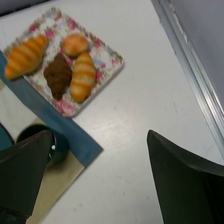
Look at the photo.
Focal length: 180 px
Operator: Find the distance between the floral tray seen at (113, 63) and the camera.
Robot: 0.484 m
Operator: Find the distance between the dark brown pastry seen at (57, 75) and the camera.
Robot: 0.440 m
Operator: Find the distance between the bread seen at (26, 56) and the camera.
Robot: 0.455 m
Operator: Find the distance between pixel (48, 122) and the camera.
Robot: 0.453 m
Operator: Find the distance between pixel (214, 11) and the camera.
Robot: 0.407 m
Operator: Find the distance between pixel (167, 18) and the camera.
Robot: 0.510 m
